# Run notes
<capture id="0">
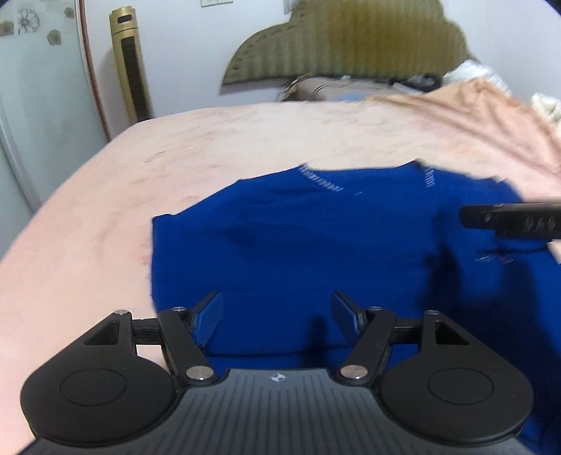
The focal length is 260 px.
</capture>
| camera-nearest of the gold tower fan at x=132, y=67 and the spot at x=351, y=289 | spot at x=351, y=289 |
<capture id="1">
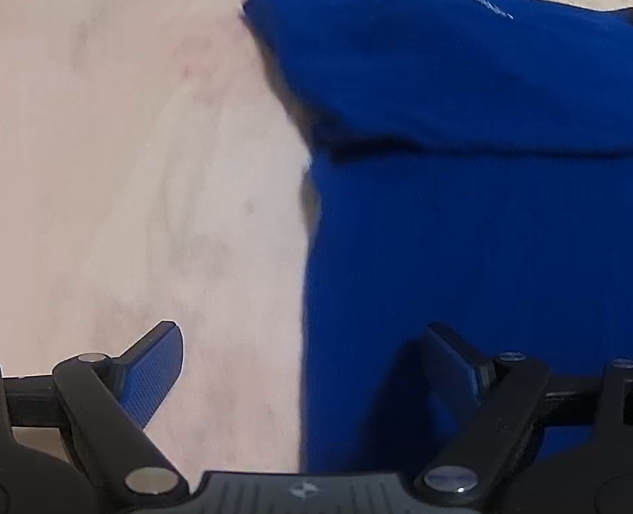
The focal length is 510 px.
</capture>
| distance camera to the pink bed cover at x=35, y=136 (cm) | 20.9 |
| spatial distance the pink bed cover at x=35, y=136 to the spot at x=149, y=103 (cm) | 5.9 |
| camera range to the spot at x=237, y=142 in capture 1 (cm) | 21.6 |
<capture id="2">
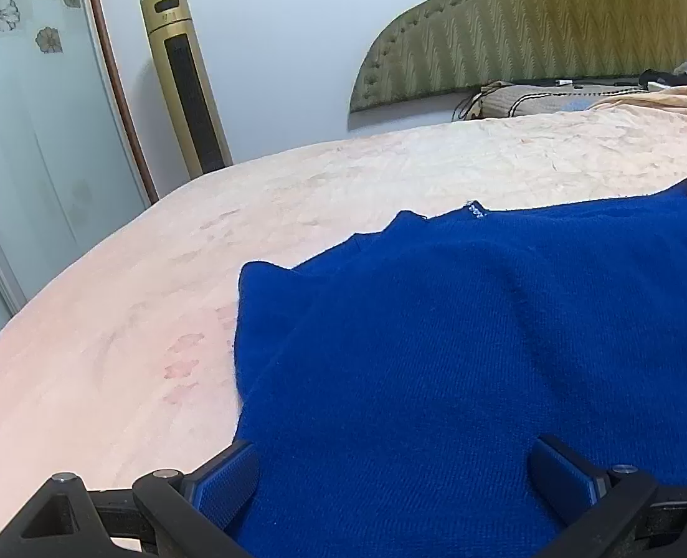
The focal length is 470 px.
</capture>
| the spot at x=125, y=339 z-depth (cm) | 28.5 |
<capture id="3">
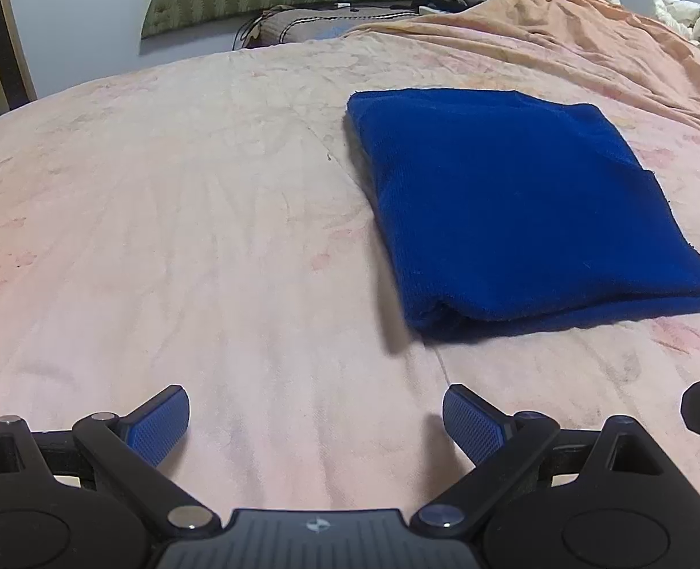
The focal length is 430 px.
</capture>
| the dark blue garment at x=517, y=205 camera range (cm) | 22.5 |
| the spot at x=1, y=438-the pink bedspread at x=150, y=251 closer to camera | spot at x=1, y=438 |
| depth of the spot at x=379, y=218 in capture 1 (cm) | 19.1 |
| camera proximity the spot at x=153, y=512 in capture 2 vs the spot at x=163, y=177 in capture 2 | spot at x=153, y=512 in capture 2 |
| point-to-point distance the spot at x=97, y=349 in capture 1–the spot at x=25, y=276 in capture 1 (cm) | 4.4 |
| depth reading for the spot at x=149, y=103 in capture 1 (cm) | 22.8 |
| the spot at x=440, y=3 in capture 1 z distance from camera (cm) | 30.4 |
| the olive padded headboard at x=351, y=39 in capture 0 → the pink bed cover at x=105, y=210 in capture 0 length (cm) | 150.0 |
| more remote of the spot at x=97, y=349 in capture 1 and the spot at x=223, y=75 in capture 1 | spot at x=223, y=75 in capture 1 |
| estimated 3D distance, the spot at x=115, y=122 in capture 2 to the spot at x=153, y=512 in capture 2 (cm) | 156.9 |
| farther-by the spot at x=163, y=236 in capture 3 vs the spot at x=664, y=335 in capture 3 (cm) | 6.8 |
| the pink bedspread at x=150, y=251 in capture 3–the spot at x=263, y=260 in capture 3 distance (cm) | 7.5 |
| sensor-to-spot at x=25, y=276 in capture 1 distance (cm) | 16.5 |
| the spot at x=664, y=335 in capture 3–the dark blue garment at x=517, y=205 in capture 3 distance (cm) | 11.3 |
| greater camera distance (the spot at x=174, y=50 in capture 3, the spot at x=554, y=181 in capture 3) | spot at x=174, y=50 in capture 3 |
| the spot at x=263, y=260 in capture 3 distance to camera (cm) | 23.6 |
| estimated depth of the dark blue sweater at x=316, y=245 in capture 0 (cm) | 22.4 |
